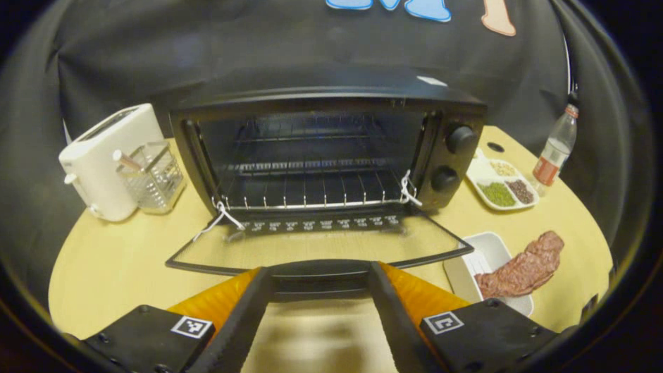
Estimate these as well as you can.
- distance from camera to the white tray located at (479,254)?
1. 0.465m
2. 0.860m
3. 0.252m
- 3.
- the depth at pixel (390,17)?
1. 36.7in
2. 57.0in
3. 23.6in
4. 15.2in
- 4.
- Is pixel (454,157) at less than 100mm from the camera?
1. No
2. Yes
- 1.
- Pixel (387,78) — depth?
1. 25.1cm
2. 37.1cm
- 1.
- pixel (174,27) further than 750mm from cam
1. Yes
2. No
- 2.
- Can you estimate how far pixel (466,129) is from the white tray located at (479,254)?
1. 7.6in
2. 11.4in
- 1.
